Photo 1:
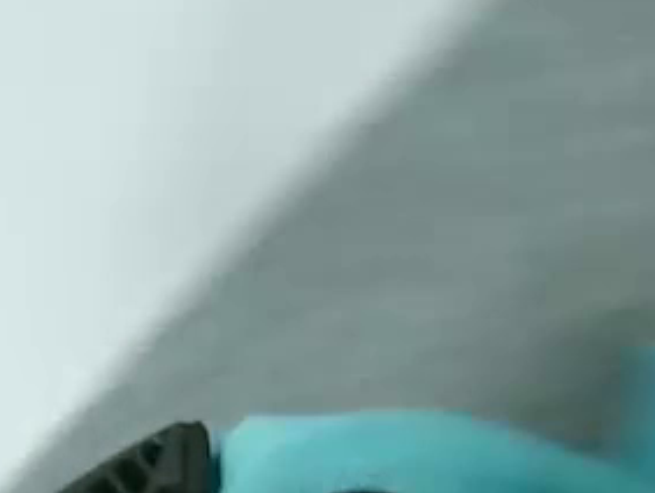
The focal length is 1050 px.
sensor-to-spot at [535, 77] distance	48.0 centimetres
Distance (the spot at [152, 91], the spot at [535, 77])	17.2 centimetres
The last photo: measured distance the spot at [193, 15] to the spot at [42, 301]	14.6 centimetres
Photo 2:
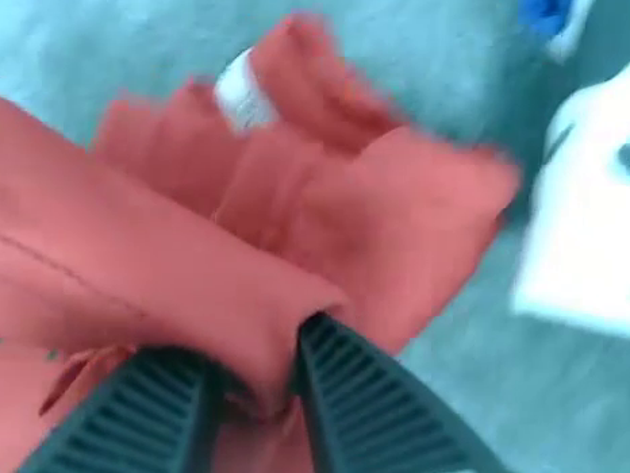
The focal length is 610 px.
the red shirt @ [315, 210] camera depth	15.2 centimetres
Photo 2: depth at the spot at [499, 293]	19.5 centimetres
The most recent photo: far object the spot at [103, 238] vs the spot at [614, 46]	the spot at [614, 46]
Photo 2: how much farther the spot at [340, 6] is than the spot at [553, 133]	5.1 centimetres
